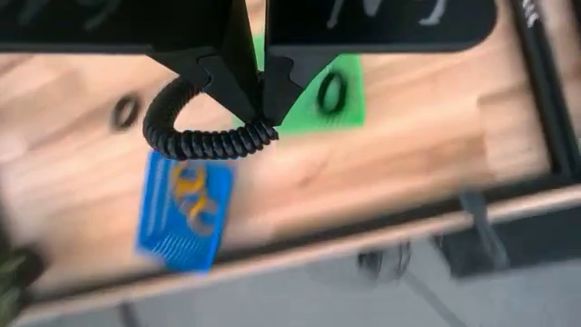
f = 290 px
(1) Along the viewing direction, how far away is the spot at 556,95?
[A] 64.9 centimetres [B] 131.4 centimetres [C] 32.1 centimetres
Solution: C
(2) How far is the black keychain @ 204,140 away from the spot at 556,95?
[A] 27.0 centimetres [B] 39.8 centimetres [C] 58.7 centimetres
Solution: B
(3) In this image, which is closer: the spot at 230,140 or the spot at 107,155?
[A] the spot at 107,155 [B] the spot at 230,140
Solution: B
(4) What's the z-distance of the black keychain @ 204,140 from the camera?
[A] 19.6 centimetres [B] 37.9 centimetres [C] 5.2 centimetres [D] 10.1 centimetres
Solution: D
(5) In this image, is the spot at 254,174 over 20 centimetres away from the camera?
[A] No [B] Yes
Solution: B
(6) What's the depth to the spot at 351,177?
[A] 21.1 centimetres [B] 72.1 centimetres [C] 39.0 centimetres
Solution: C
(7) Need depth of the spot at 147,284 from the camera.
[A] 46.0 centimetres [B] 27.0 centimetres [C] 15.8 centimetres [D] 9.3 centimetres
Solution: A
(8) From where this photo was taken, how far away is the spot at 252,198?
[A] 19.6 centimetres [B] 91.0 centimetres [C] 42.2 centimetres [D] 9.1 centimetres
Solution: C
